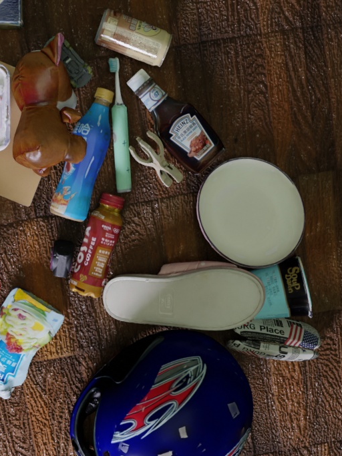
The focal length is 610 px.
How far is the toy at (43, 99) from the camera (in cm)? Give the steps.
Opposite edges: (25, 54), (46, 175)
True size ≈ 19.3 cm
Apparent size = √((46 − 25)² + (175 − 54)²) = 123 px
Distance from the camera = focal length × true size / apparent size = 610 × 19.3 / 123 = 95.7 cm
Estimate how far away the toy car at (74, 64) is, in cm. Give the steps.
Opposite edges: (62, 44), (92, 78)
True size ≈ 7.4 cm
Apparent size = √((92 − 62)² + (78 − 44)²) = 45 px
Distance from the camera = focal length × true size / apparent size = 610 × 7.4 / 45 = 100.3 cm
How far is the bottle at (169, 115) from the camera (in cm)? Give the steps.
Opposite edges: (134, 74), (211, 163)
True size ≈ 19.6 cm
Apparent size = √((211 − 134)² + (163 − 74)²) = 118 px
Distance from the camera = focal length × true size / apparent size = 610 × 19.6 / 118 = 101.3 cm
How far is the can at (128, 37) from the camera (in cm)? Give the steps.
Opposite edges: (99, 24), (168, 51)
True size ≈ 12.0 cm
Apparent size = √((168 − 99)² + (51 − 24)²) = 74 px
Distance from the camera = focal length × true size / apparent size = 610 × 12.0 / 74 = 98.9 cm
